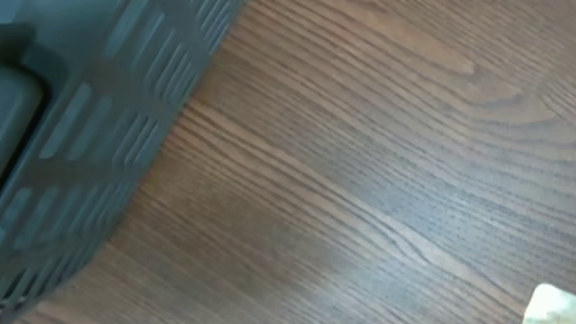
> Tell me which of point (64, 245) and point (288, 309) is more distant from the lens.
point (288, 309)
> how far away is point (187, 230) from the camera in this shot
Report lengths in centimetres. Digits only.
38.3
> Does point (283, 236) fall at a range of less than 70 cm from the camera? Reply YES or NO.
YES.
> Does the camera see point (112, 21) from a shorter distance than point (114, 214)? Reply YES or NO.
YES.
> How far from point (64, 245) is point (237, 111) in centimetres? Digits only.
16.1
